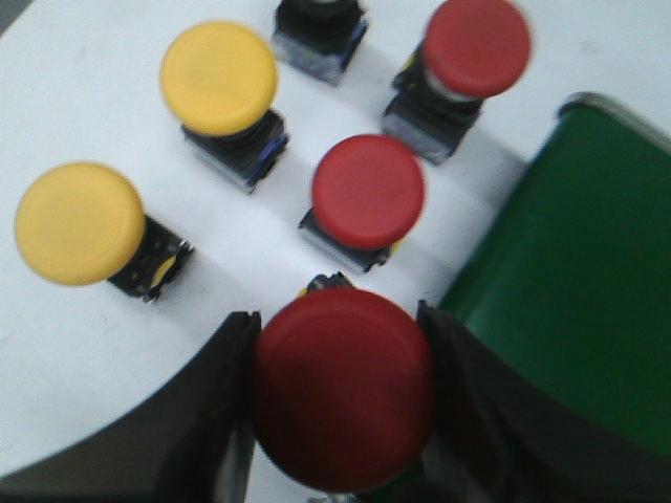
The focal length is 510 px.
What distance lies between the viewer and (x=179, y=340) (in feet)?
0.744

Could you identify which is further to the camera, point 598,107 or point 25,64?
point 25,64

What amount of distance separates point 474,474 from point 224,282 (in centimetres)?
16.6

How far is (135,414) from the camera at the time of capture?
0.076 m

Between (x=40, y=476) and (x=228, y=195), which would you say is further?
(x=228, y=195)

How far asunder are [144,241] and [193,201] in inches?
1.87

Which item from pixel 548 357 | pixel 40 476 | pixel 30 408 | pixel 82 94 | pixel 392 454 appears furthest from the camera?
pixel 82 94

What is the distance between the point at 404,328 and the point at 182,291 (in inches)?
5.93

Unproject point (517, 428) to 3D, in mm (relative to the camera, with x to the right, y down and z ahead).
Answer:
(25, 28, 73)

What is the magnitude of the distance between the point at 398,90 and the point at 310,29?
0.045 meters

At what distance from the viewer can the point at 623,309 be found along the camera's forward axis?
6.77 inches

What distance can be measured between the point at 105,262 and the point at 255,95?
7.0cm

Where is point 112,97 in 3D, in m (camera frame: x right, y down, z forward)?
(-0.106, -0.062, 0.245)

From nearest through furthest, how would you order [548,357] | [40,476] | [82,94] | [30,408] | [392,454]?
[40,476], [392,454], [548,357], [30,408], [82,94]

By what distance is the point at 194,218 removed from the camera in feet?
0.777

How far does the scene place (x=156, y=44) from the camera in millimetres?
251

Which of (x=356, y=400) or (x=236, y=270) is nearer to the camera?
(x=356, y=400)

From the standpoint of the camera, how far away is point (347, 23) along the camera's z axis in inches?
8.57

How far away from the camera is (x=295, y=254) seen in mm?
237

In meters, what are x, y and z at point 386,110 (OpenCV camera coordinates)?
(0.023, -0.053, 0.232)

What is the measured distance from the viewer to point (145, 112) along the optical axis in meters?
0.245

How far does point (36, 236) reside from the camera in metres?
0.157

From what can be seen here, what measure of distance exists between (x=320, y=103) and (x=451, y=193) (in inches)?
3.03
